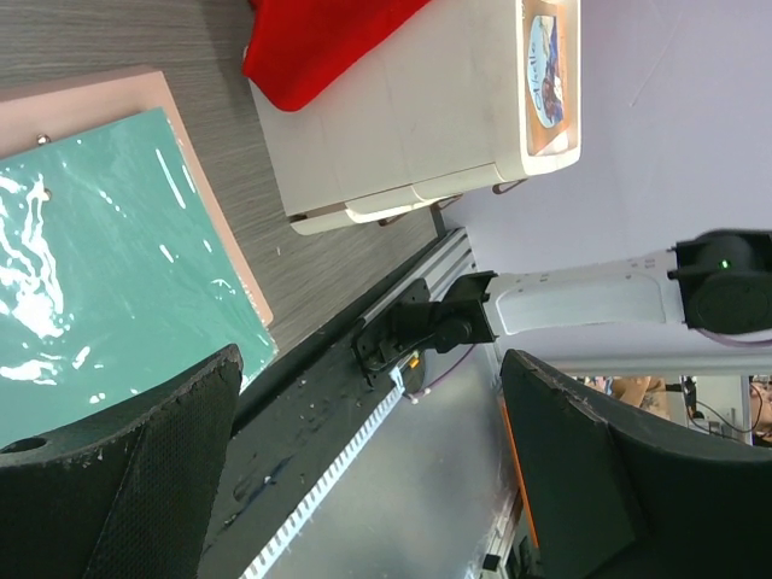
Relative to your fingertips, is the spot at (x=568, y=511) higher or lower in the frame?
lower
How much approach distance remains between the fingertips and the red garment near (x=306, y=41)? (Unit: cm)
33.1
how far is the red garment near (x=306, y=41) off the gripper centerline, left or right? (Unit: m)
left by 0.061
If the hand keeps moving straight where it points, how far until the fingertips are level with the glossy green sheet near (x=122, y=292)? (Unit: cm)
13.1
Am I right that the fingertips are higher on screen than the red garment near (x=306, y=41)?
no
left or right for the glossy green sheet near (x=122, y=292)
left
